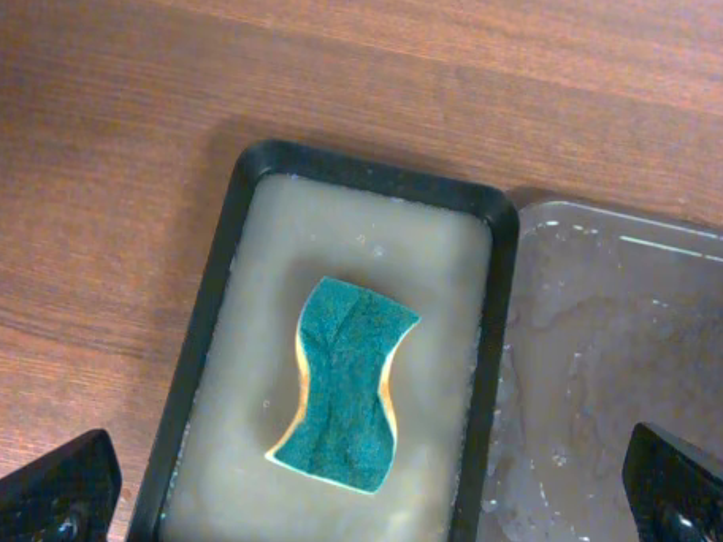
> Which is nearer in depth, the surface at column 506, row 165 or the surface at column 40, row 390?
surface at column 40, row 390
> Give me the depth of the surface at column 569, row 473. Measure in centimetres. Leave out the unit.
33.2
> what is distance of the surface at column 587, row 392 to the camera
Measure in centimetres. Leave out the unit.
34.7
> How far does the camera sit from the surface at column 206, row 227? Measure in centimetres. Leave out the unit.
36.3
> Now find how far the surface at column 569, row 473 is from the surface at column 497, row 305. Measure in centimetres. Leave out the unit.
12.0
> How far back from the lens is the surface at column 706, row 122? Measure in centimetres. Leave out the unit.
41.5
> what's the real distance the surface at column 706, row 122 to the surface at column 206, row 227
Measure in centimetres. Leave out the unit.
40.7
